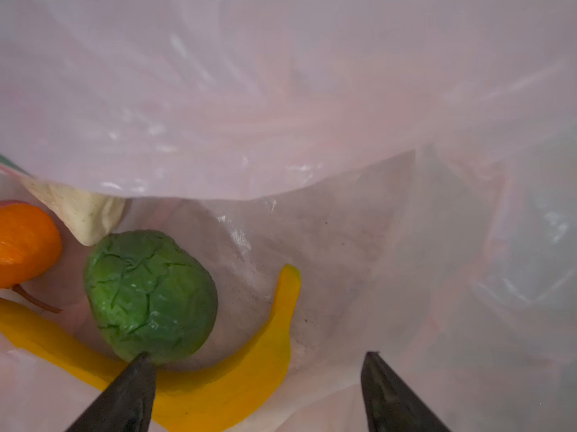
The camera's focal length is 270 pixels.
Toward the green ball at (152,295): must the long yellow banana at (246,375) shift left or right in the frame?
Answer:
left
Image question: is the long yellow banana at (246,375) up or down from the green ball at (152,295)?
Answer:
down
